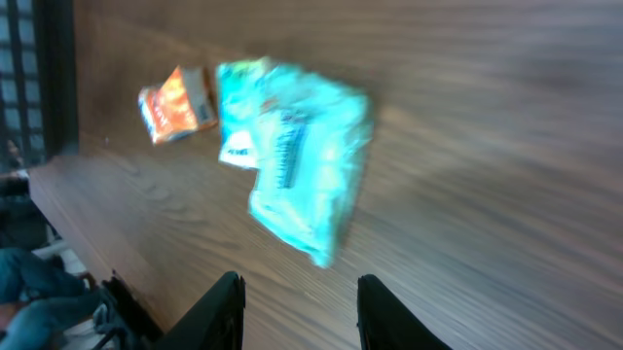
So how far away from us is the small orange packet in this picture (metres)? 0.260
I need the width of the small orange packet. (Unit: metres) 0.047
